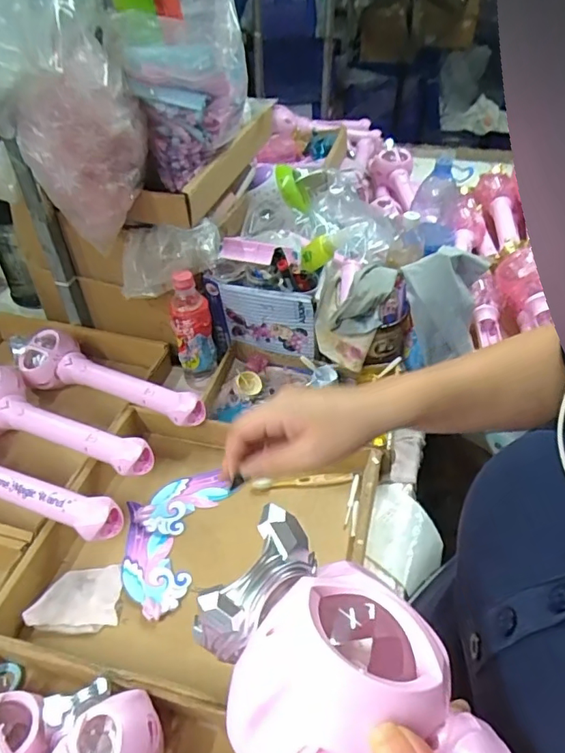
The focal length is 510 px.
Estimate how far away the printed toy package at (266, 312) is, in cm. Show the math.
Edge pixels: (211, 312), (314, 321)
True span ≈ 17.1 cm
Span in pixels = √((314 − 211)² + (321 − 312)²) = 103 px
Depth = focal length × true span ÷ span in pixels = 510 × 17.1 ÷ 103 = 84.7 cm
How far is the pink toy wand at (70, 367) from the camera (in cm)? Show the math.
Edge pixels: (13, 349), (205, 414)
True span ≈ 31.8 cm
Span in pixels = √((205 − 13)² + (414 − 349)²) = 203 px
Depth = focal length × true span ÷ span in pixels = 510 × 31.8 ÷ 203 = 79.9 cm
